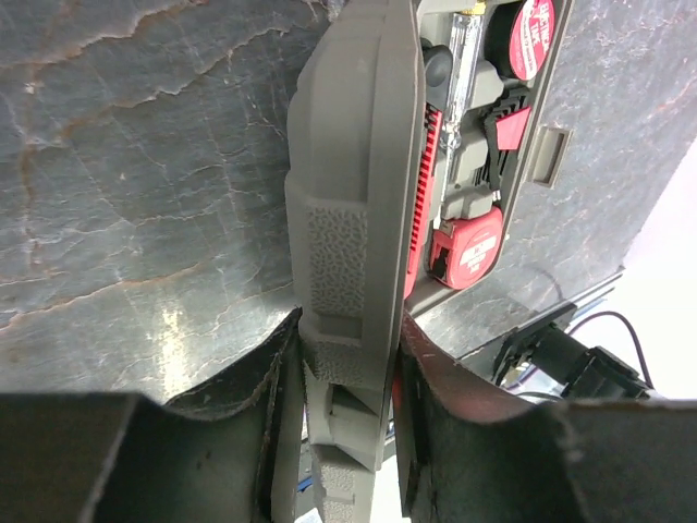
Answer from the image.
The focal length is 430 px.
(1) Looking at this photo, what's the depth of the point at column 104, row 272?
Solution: 0.166 meters
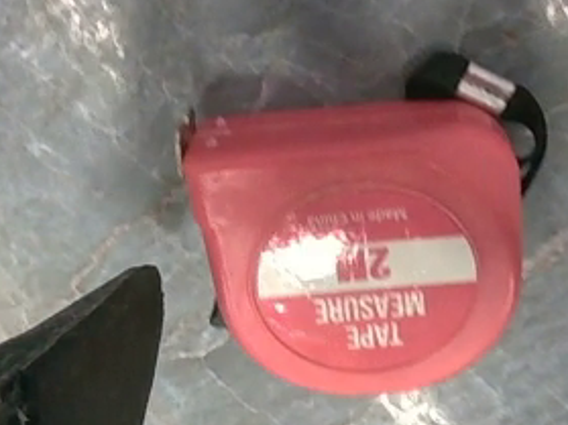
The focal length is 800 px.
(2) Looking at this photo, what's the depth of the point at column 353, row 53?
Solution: 0.148 meters
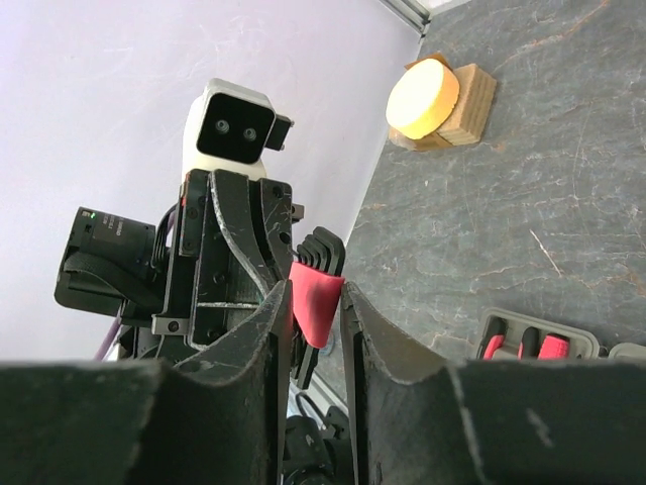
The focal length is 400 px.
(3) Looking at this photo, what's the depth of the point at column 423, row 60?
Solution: 0.568 meters
